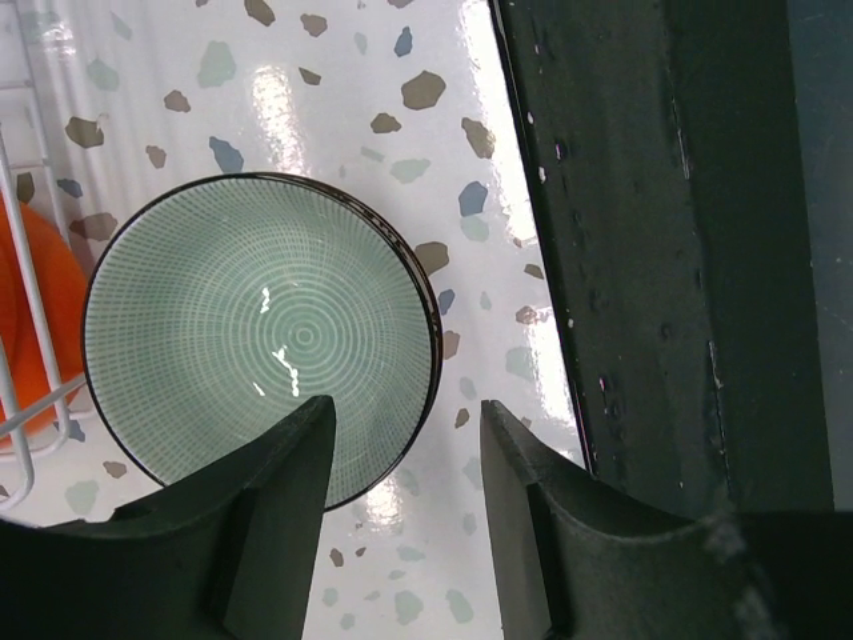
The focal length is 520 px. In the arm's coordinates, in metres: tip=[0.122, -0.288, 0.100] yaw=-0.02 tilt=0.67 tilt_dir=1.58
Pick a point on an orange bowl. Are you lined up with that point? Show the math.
Orange bowl: at (60, 276)
Where the gripper would land if lowered straight down: (410, 389)
Offset right in the image ~ -0.138 m
Offset up in the image ~ 0.032 m
Image right, in the arm's axes = (cos(yaw), sin(yaw)) = (cos(-0.02), sin(-0.02)) = (1.000, -0.020)
Image up, in the arm's axes = (-sin(yaw), cos(yaw)) = (0.020, 1.000)
Move = offset right * image right + offset up * image up = -0.138 * (1.000, -0.020) + 0.032 * (0.020, 1.000) = (-0.137, 0.035) m
Goal = tip + move = (0.122, -0.288) + (-0.137, 0.035) = (-0.015, -0.253) m
Distance to move = sqrt((-0.137)**2 + 0.035**2) = 0.141 m
Lined up (within 0.02 m)? 0.141 >= 0.02, so no
